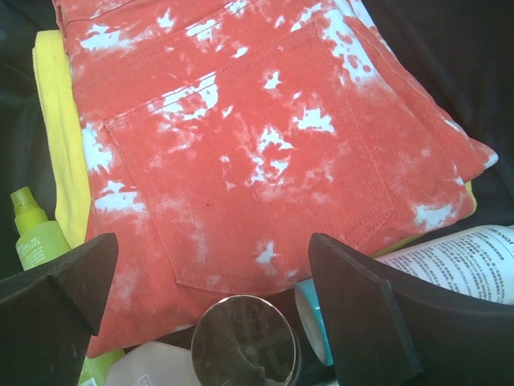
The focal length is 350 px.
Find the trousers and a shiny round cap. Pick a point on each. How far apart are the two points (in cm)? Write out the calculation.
Trousers: pixel (253, 136), depth ≈ 22.1 cm
Shiny round cap: pixel (244, 342), depth ≈ 18.0 cm
Gap in the image plane ≈ 11.4 cm
Depth gap = 22.1 - 18.0 = 4.1 cm
Straight-line distance = sqrt(gap in the image plane^2 + depth gap^2) = sqrt(11.4^2 + 4.1^2) = 12.1 cm
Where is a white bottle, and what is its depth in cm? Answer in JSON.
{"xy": [475, 261], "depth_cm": 17.5}
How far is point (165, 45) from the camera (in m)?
0.247
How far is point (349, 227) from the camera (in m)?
0.193
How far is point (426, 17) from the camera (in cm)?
22.8
